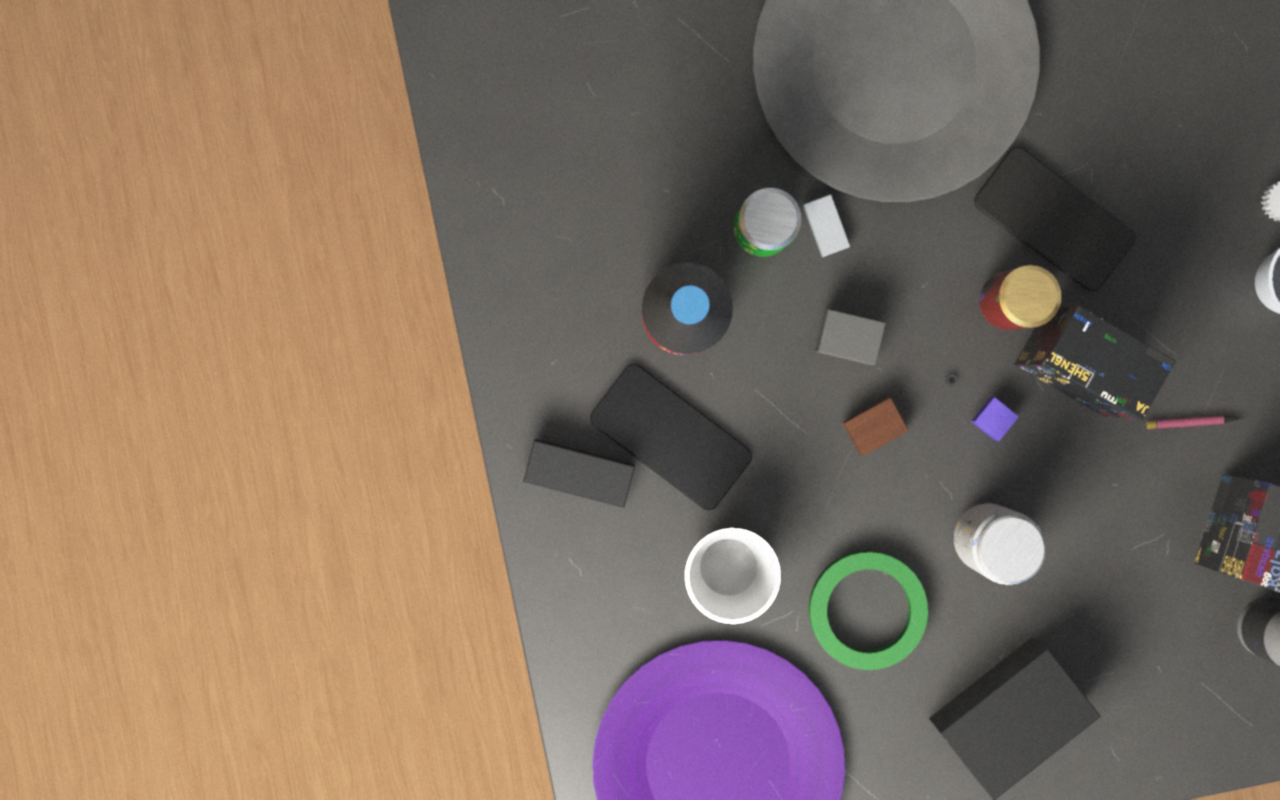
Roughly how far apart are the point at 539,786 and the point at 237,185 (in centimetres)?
84.0

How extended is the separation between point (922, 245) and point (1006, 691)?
0.409 metres

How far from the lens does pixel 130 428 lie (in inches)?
122.19

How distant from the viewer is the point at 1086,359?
6.844 feet

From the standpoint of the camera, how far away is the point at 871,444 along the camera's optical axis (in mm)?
2231

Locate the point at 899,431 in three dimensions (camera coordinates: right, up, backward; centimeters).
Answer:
(23.3, -2.8, -223.1)

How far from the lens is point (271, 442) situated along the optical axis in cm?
310.4

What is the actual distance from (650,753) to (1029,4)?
762mm

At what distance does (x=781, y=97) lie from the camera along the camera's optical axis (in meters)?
2.240

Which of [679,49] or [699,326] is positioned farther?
[679,49]

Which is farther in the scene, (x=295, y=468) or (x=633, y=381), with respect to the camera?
(x=295, y=468)

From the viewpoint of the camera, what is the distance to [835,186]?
7.330ft

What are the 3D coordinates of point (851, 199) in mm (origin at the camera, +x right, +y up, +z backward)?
(192, 182, -2258)

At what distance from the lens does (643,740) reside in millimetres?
2258

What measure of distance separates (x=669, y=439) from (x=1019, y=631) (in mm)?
364

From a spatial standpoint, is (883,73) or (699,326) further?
(883,73)

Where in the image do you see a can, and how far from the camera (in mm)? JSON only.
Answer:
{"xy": [767, 222], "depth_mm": 2124}

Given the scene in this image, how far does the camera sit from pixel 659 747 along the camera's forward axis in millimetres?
2260
